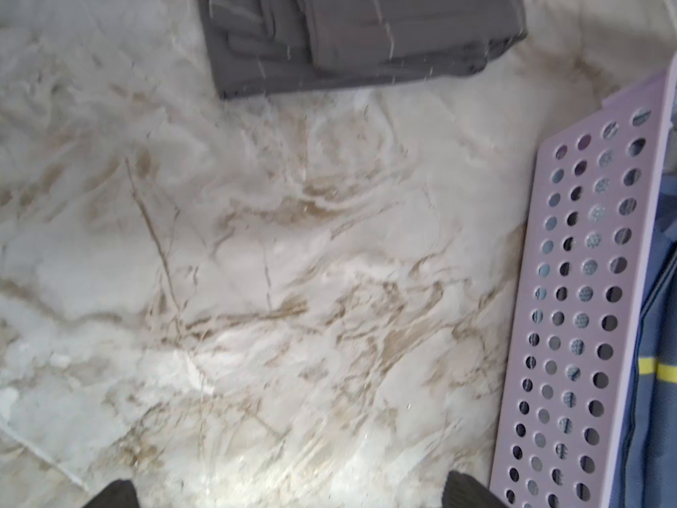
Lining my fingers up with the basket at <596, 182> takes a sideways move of 18.0 cm right.
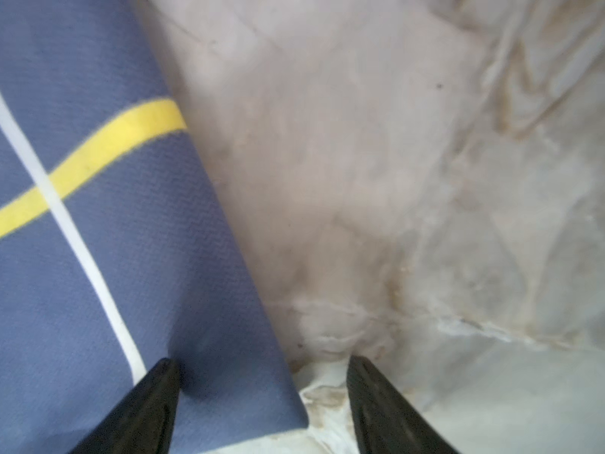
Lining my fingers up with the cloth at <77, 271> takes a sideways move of 7.1 cm left.
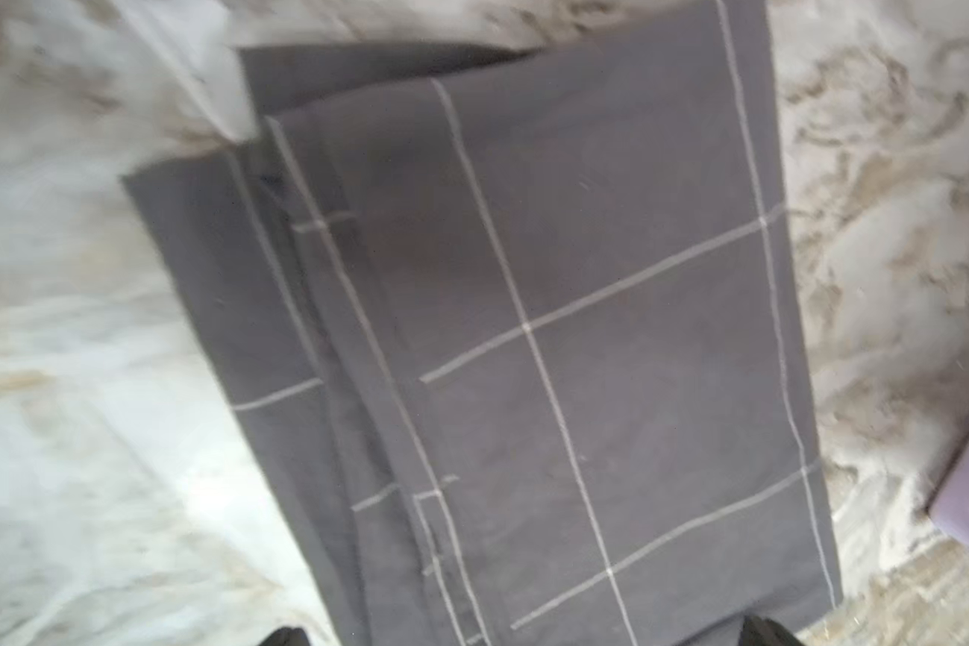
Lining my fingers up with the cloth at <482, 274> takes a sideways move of 1.5 cm left.
